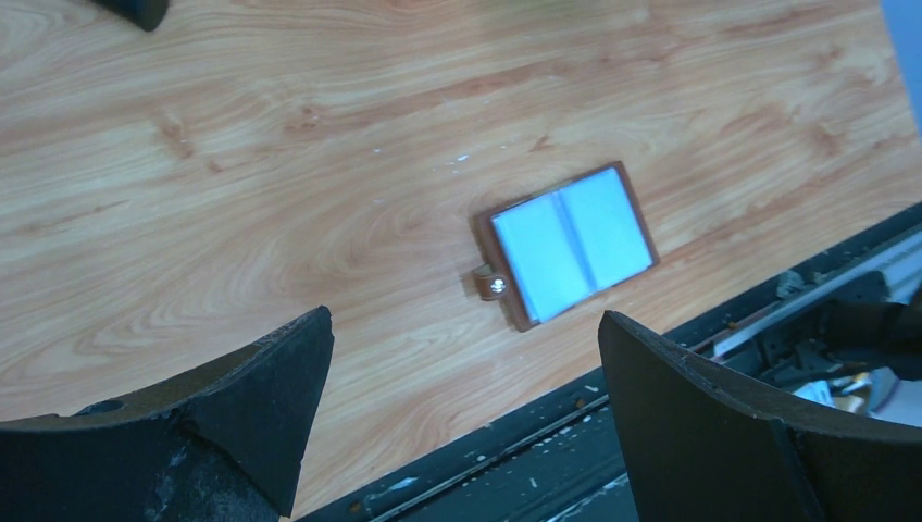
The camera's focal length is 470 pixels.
Width of the card holder greater than 20 centimeters? Reply YES or NO.
NO
From this vantage point, how far off is the card holder? A rough figure will do. Tell me briefly.
The distance from the camera to the card holder is 40 centimeters.
